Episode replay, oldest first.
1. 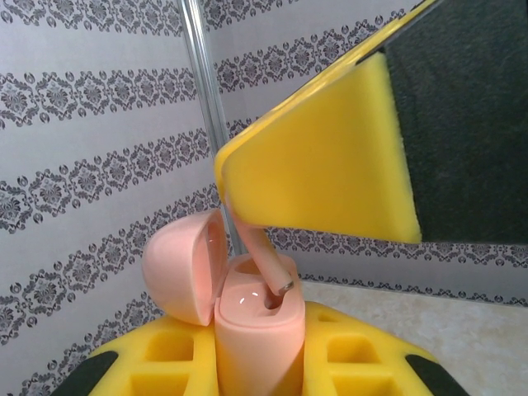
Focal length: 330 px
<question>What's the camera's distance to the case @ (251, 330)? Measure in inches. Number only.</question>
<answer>2.5</answer>
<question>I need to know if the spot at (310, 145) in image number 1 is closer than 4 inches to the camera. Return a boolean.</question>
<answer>True</answer>
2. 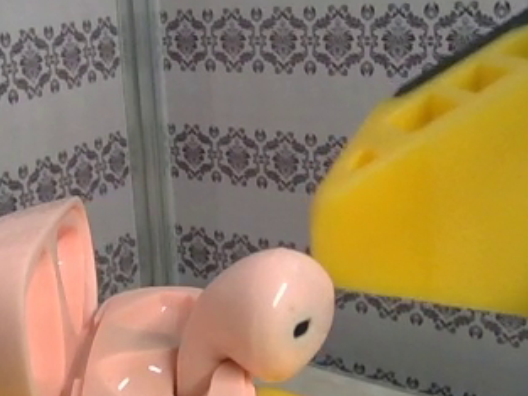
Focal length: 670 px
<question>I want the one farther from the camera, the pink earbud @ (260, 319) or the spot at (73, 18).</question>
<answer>spot at (73, 18)</answer>
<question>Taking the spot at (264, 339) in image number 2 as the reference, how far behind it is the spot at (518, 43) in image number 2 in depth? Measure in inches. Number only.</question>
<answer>1.9</answer>
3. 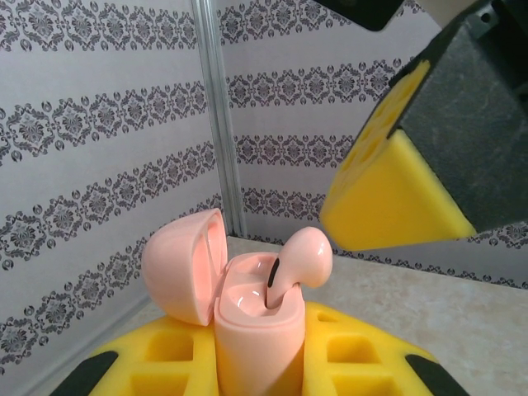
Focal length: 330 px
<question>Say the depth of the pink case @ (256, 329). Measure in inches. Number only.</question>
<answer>2.5</answer>
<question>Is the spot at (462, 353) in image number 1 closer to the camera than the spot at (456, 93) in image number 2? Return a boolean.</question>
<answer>False</answer>
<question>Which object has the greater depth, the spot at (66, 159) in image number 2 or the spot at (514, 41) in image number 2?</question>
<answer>spot at (66, 159) in image number 2</answer>
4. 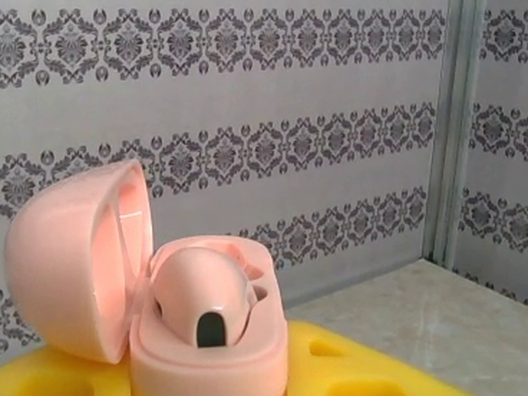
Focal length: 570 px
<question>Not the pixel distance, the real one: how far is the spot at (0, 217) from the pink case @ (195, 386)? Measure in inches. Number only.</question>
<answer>20.4</answer>
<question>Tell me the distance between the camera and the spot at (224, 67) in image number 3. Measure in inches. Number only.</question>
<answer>28.5</answer>
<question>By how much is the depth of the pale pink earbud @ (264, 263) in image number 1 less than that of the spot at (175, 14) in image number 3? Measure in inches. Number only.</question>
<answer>22.0</answer>
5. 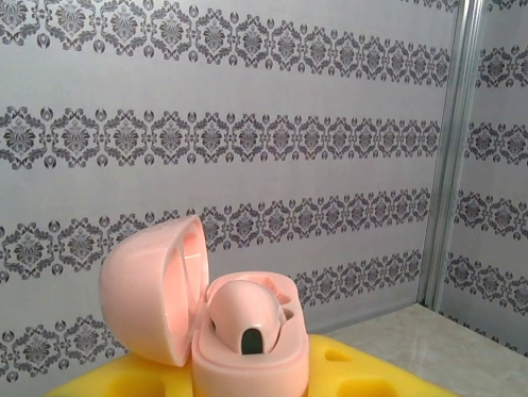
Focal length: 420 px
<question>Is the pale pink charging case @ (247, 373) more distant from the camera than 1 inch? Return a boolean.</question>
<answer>True</answer>
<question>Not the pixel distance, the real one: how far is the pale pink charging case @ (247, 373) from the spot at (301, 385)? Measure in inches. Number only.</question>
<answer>0.4</answer>
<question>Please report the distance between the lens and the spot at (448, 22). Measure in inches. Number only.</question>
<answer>31.5</answer>
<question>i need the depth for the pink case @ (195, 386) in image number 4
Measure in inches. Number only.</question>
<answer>2.5</answer>
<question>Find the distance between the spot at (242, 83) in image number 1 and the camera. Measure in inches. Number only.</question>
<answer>28.3</answer>
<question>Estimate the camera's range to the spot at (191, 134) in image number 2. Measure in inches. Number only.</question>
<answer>31.3</answer>
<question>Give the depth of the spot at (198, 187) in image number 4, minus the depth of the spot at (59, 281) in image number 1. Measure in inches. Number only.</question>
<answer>6.6</answer>
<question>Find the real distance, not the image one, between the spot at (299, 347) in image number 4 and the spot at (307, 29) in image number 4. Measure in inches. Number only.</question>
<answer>25.5</answer>
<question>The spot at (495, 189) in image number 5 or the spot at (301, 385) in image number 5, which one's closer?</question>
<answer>spot at (301, 385) in image number 5</answer>
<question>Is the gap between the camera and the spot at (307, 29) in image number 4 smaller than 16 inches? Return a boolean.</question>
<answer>False</answer>
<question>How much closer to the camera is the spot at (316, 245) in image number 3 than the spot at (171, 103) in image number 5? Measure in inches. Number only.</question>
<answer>18.5</answer>
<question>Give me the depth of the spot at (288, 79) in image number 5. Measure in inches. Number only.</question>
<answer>25.1</answer>
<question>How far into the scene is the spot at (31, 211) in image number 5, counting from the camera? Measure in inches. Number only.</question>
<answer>19.0</answer>
